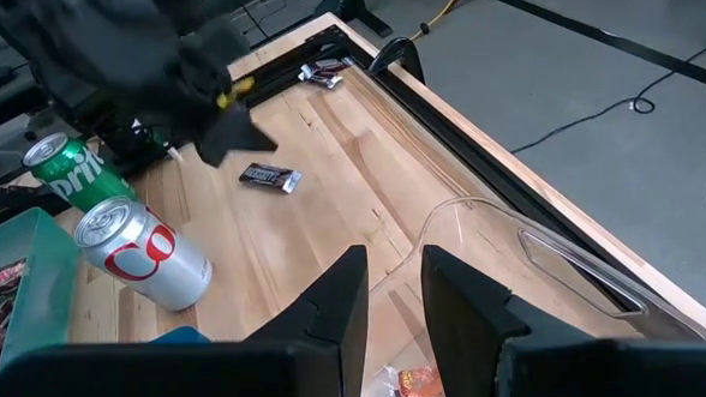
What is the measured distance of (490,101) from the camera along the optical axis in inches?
67.39

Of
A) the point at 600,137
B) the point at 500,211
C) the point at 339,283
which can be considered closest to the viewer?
the point at 339,283

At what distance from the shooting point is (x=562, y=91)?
161.6 centimetres

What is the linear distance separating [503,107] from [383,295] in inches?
60.57

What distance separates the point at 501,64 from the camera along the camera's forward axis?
6.064ft

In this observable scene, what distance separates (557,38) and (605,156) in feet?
2.615

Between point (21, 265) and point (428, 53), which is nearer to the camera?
point (21, 265)

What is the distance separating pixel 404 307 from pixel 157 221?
0.235 meters

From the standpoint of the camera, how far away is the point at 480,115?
167.1cm

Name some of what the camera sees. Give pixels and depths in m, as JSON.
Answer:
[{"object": "dark wrapped candy", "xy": [269, 178], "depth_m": 0.489}]

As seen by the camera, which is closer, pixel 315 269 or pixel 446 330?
pixel 446 330

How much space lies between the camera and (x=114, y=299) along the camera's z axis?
44.9 cm

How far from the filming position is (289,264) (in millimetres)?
403

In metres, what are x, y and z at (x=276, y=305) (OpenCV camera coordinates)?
(-0.073, 0.103, 0.377)

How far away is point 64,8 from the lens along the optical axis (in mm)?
234

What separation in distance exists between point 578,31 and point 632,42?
0.813ft

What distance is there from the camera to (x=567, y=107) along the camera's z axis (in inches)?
61.22

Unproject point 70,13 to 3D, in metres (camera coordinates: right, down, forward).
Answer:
(-0.171, -0.112, 0.236)
